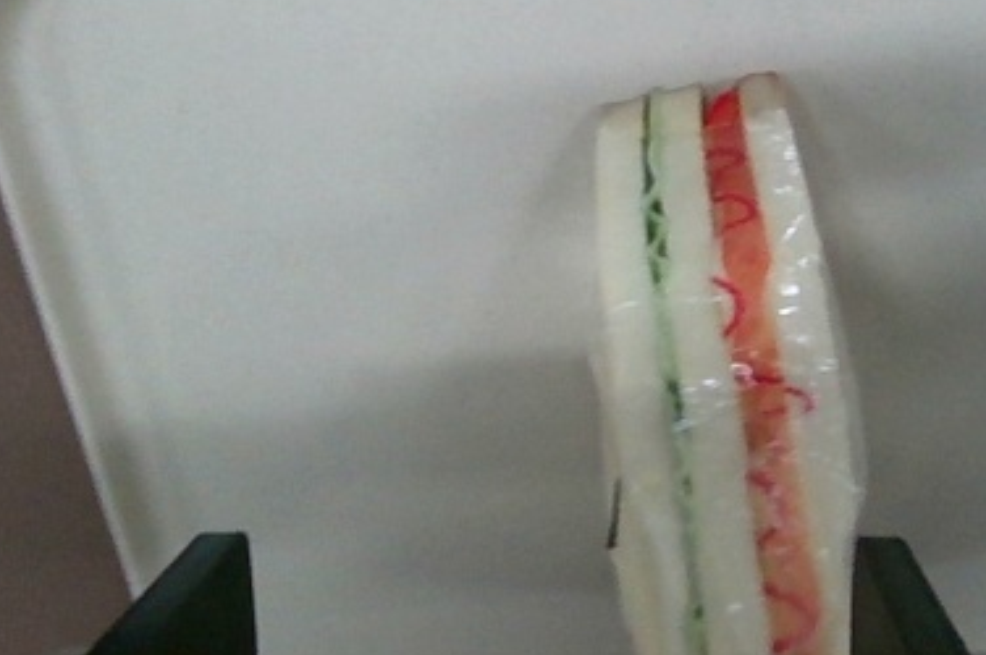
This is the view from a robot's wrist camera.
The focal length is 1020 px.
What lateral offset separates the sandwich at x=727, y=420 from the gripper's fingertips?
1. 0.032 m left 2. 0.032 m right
2. 0.032 m right

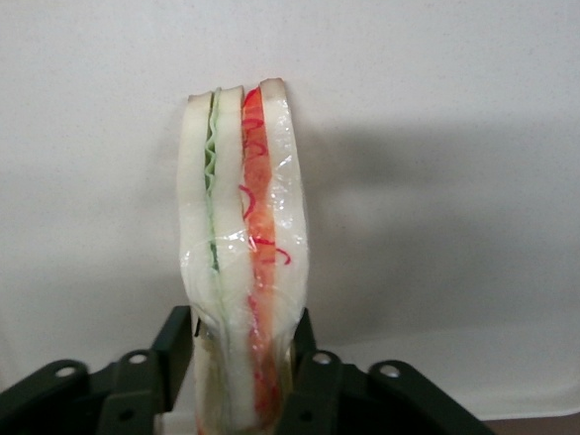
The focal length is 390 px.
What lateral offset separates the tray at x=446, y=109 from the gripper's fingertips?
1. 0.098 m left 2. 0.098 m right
2. 0.098 m right

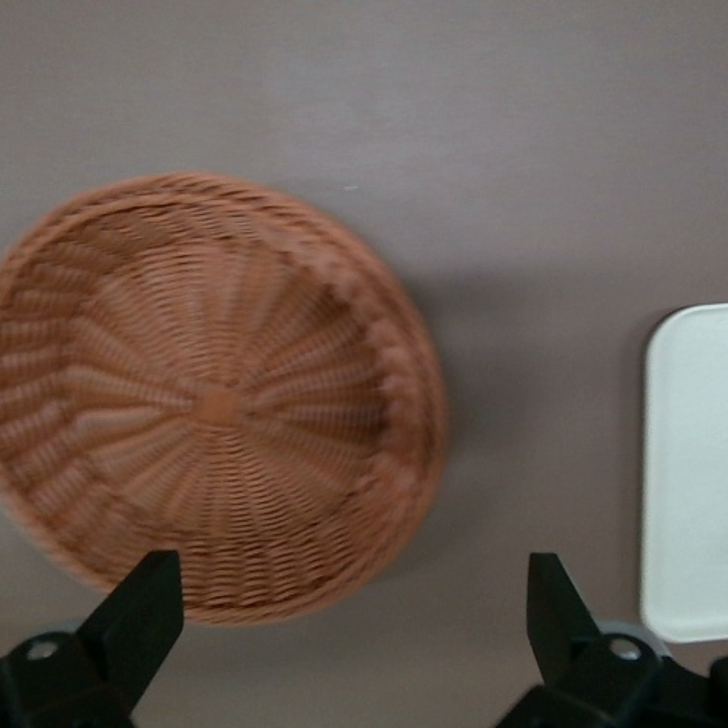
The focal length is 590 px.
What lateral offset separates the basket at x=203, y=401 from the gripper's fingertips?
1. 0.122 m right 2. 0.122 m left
2. 0.122 m left

